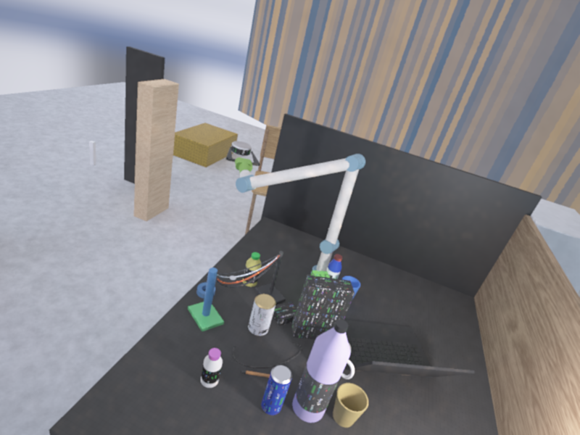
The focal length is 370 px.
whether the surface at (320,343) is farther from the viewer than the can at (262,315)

no

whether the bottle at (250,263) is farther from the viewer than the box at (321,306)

yes

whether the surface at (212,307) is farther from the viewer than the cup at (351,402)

yes

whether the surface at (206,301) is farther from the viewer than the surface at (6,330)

no

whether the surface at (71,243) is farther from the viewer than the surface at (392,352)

yes

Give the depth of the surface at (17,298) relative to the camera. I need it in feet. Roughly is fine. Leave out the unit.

7

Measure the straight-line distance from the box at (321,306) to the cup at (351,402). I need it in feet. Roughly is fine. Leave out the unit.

1

